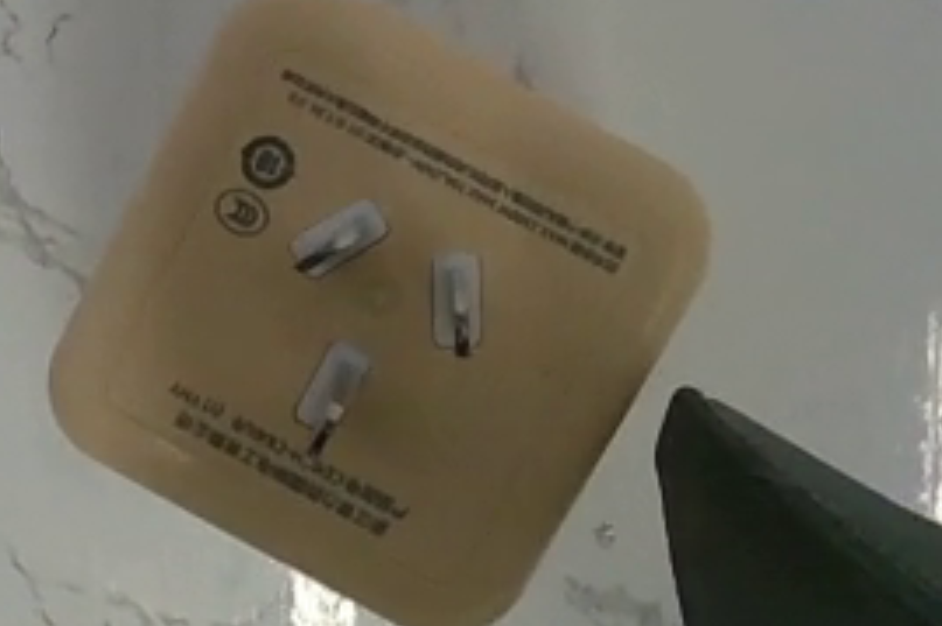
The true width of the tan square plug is 5.6 centimetres.
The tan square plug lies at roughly 14.2 centimetres from the camera.
